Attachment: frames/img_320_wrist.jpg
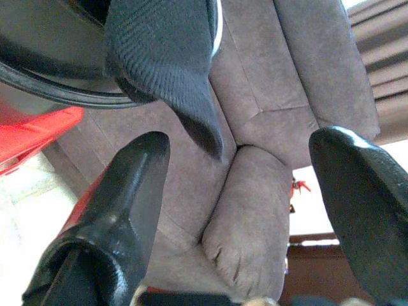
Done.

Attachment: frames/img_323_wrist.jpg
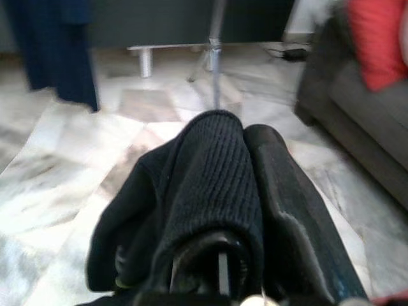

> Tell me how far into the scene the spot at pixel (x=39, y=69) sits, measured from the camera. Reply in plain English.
From the viewpoint of this photo, the spot at pixel (x=39, y=69) is 96.5 cm away.
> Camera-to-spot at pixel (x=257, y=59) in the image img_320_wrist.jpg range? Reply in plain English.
The z-distance from the camera to the spot at pixel (x=257, y=59) in the image img_320_wrist.jpg is 90.2 cm.
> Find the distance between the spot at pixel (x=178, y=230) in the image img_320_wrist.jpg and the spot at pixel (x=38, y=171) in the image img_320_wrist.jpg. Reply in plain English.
From the spot at pixel (x=178, y=230) in the image img_320_wrist.jpg to the spot at pixel (x=38, y=171) in the image img_320_wrist.jpg it is 48.8 cm.
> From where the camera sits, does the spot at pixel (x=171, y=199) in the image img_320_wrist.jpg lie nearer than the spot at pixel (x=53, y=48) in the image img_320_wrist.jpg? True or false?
False
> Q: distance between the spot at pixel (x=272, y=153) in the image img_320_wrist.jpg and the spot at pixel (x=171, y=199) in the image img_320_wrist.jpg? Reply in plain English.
The straight-line distance between the spot at pixel (x=272, y=153) in the image img_320_wrist.jpg and the spot at pixel (x=171, y=199) in the image img_320_wrist.jpg is 55.2 cm.
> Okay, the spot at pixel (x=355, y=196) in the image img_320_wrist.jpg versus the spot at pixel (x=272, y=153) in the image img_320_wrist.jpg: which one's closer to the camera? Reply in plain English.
Measured from the camera, the closer of the spot at pixel (x=355, y=196) in the image img_320_wrist.jpg and the spot at pixel (x=272, y=153) in the image img_320_wrist.jpg is the spot at pixel (x=355, y=196) in the image img_320_wrist.jpg.
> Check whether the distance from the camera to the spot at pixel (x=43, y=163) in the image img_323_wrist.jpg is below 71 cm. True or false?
False
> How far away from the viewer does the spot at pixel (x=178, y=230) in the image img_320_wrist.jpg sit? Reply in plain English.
Along the camera's viewing axis, the spot at pixel (x=178, y=230) in the image img_320_wrist.jpg is 66.2 cm out.
